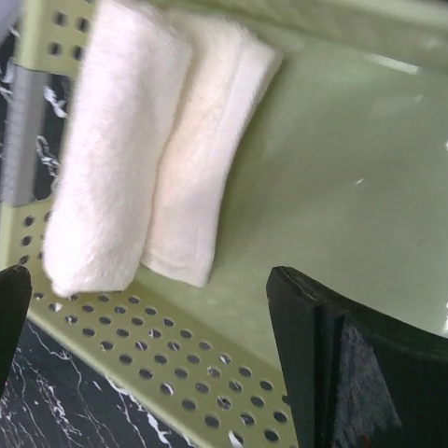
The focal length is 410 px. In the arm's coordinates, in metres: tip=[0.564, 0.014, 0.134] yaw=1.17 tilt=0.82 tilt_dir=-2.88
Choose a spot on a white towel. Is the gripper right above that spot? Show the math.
White towel: pixel (138, 55)
Where the gripper would land: (257, 214)
Offset right in the picture ≈ -0.045 m
Offset up in the picture ≈ 0.085 m
Picture right, in the arm's axes = (cos(yaw), sin(yaw)) = (cos(1.17), sin(1.17)) = (0.390, 0.921)
Picture up, in the arm's axes = (-sin(yaw), cos(yaw)) = (-0.921, 0.390)
Move = offset right × picture right + offset up × picture up = -0.045 × (0.390, 0.921) + 0.085 × (-0.921, 0.390) = (-0.096, -0.008) m
Target = tip + move = (0.564, 0.014) + (-0.096, -0.008) = (0.468, 0.006) m
Length of the move = √((-0.096)² + (-0.008)²) = 0.096 m
Lined up (within 0.02 m)? 0.096 ≥ 0.02, so no
